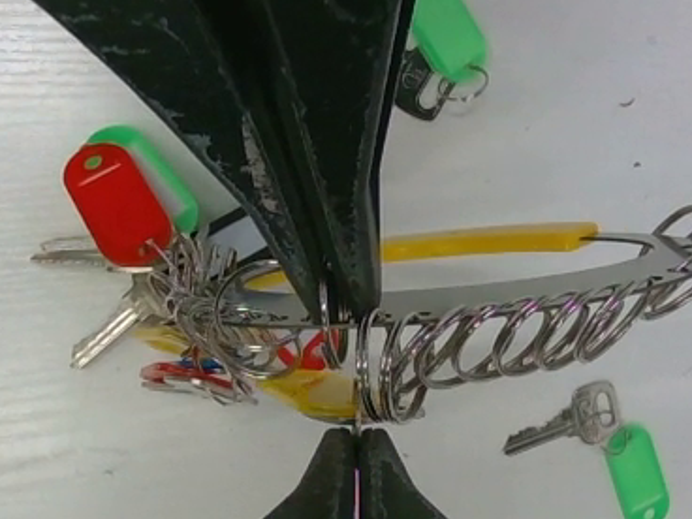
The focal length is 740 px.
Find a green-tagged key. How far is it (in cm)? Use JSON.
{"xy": [634, 465], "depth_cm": 30.3}
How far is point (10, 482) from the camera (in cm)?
24.4
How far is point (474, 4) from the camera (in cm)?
26.0
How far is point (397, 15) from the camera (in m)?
0.085
